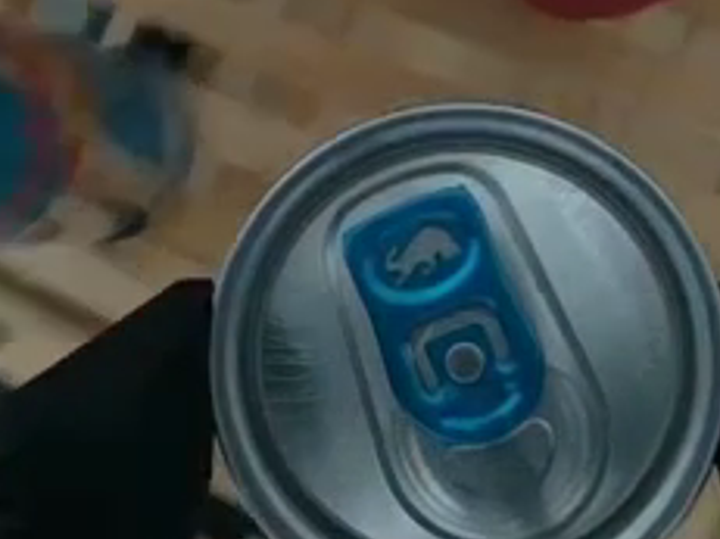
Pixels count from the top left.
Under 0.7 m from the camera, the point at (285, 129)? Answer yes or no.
Yes.
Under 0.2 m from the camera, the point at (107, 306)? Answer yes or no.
No.
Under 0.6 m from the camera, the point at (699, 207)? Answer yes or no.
Yes.
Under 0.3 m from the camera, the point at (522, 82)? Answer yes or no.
Yes.
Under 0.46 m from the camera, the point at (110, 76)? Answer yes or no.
Yes.
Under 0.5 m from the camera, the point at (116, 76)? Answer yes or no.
Yes.
